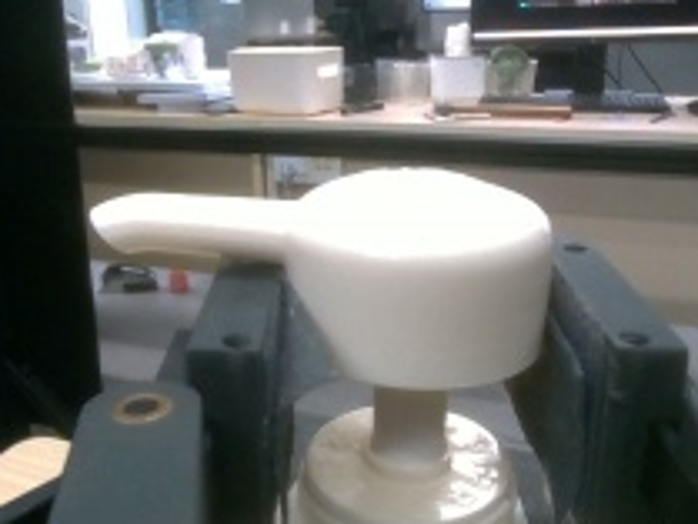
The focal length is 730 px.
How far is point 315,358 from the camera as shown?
0.300 feet

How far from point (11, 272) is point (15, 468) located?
96.8 cm

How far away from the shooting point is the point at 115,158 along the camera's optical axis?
1905mm

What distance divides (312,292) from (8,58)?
4.660ft

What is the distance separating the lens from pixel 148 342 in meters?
2.269

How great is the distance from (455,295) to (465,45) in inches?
74.90

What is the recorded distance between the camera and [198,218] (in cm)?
9.4

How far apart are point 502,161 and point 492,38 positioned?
2.885 ft

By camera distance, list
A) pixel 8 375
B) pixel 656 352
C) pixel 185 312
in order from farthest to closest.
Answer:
pixel 185 312 → pixel 8 375 → pixel 656 352

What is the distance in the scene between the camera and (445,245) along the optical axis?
0.262ft

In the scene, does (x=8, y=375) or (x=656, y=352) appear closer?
(x=656, y=352)

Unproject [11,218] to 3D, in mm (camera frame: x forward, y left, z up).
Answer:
(1424, 667, 87)

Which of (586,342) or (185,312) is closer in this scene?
(586,342)

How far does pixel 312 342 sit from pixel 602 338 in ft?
0.113

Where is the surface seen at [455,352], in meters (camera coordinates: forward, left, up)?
(0.082, -0.012, -0.010)

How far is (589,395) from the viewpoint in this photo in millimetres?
80

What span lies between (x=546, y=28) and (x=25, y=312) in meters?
1.375

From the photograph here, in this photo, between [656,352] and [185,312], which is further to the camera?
[185,312]

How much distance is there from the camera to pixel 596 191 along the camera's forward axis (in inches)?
59.07

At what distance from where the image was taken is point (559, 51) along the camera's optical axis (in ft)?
6.081

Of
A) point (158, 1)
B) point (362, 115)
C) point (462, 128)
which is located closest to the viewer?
point (462, 128)

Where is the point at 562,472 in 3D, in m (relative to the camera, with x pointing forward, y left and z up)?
(0.085, -0.025, -0.024)

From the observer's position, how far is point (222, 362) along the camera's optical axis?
75 mm
